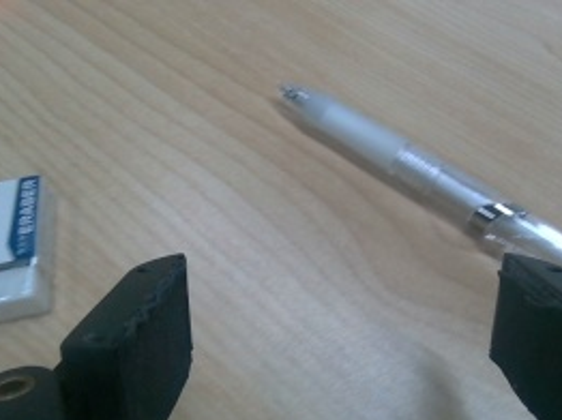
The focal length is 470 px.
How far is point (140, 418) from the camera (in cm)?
6.8
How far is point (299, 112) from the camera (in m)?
0.170
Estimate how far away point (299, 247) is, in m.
0.144
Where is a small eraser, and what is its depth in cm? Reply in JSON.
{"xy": [13, 245], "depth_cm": 13.1}
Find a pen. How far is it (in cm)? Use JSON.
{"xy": [509, 230], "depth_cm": 13.8}
